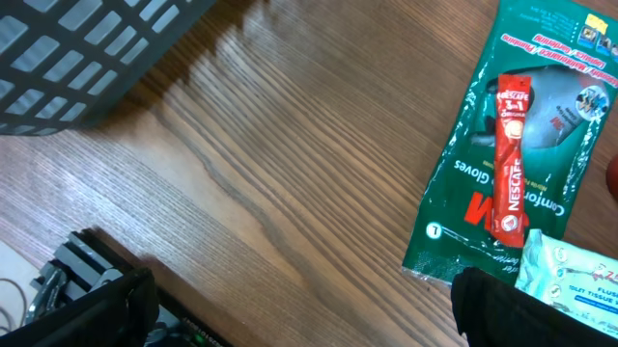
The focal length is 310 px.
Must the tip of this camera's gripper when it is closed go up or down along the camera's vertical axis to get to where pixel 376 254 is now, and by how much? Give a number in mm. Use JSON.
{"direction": "down", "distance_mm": 43}

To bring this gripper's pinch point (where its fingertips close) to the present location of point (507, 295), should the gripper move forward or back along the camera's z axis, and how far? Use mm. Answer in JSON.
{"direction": "back", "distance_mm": 20}

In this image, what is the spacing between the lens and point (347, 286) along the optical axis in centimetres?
29.6

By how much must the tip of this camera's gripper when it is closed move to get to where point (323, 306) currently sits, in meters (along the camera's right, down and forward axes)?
(0.014, 0.091, 0.199)

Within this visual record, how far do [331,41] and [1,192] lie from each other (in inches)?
13.73

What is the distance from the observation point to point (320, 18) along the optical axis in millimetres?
306

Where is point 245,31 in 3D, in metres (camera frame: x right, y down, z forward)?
(-0.063, -0.140, 0.305)

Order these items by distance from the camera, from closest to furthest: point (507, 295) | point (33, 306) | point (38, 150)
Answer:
1. point (507, 295)
2. point (33, 306)
3. point (38, 150)

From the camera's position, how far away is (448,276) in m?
0.278

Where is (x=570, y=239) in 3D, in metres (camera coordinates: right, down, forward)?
(0.250, 0.063, 0.298)

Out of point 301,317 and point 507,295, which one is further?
point 301,317

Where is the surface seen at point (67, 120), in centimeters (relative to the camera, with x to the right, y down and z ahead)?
(-19.5, -4.3, 24.9)

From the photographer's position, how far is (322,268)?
0.296m

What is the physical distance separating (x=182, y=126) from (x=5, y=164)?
173mm

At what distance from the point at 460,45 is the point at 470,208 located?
159 millimetres

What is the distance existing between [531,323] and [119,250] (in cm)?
32.7

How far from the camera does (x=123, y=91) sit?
0.929 ft

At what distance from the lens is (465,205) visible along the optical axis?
0.927ft

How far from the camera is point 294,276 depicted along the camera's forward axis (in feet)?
0.970

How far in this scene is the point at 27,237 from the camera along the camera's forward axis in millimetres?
295

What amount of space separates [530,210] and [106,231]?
39.6 centimetres

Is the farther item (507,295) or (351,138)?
(351,138)

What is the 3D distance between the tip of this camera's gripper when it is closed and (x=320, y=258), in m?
0.207

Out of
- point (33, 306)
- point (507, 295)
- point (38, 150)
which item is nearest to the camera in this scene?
point (507, 295)

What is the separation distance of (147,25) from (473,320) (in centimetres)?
27.7

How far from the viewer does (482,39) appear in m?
0.306
